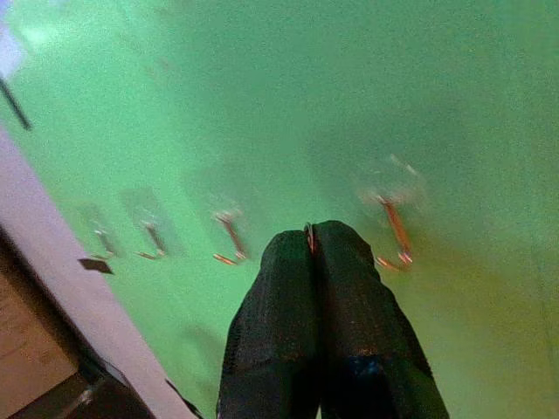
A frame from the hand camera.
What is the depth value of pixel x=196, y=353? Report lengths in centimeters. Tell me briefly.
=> 32.7 cm.
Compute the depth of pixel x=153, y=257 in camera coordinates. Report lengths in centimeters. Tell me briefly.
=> 26.8 cm.
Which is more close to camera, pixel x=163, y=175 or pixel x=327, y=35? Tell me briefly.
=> Pixel x=327, y=35, I think.
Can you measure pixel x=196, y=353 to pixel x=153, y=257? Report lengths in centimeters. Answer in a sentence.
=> It comes to 11.6 cm.
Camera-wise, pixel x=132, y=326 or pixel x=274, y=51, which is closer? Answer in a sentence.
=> Pixel x=274, y=51 is closer to the camera.
